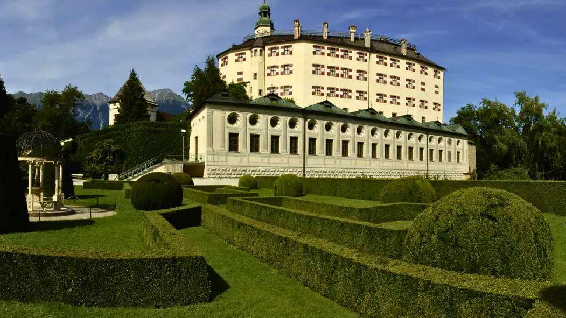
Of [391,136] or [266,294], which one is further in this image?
[391,136]

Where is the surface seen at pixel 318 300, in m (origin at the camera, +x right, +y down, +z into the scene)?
(0.59, 2.38, 6.67)

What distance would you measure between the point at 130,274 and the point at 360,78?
186 ft

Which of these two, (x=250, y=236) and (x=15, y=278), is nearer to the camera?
(x=15, y=278)

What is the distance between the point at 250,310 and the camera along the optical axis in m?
6.22

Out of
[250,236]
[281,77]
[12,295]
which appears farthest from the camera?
[281,77]

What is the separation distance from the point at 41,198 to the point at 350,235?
13240 millimetres

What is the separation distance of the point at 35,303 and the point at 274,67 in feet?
175

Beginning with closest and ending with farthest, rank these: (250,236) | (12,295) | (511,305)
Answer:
(511,305)
(12,295)
(250,236)

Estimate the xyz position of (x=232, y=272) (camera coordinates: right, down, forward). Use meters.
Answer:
(-1.07, 2.43, 8.46)

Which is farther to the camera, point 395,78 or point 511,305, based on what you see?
point 395,78

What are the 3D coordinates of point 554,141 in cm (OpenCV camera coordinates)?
(3075, -196, 4459)

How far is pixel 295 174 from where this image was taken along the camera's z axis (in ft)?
130

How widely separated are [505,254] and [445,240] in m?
0.82

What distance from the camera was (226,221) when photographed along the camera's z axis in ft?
40.3

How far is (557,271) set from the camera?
826cm

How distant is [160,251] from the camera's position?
7.00 metres

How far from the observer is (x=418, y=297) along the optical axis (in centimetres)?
507

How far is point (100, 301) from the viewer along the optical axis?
6147mm

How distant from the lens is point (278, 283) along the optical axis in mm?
7618

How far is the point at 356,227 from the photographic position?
33.1 ft

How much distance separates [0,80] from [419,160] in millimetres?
51536

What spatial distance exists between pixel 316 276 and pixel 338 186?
21.5 metres
